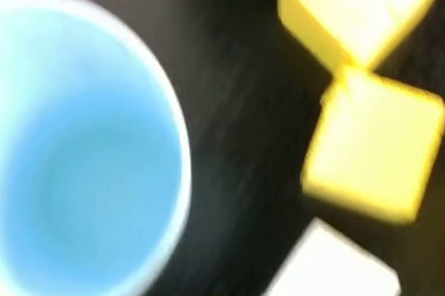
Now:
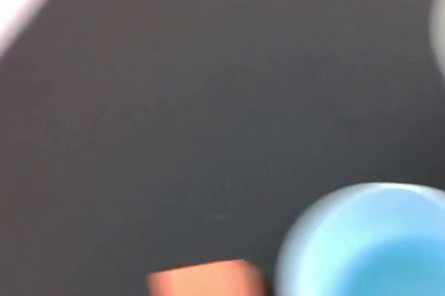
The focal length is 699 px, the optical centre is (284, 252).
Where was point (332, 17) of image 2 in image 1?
out of view
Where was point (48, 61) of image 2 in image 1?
out of view
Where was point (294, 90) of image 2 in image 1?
out of view
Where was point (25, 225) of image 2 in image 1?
out of view
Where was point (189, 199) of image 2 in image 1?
out of view
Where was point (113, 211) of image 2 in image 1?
out of view
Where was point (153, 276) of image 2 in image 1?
out of view
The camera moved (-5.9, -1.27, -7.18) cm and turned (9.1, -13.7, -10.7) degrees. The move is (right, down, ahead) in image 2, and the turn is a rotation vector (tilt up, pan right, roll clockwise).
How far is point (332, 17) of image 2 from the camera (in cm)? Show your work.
In image 1: out of view, so can't triangulate
Depth by eye ≈ 38.1 cm
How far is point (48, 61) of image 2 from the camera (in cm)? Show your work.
In image 1: out of view, so can't triangulate
Depth by eye ≈ 41.3 cm
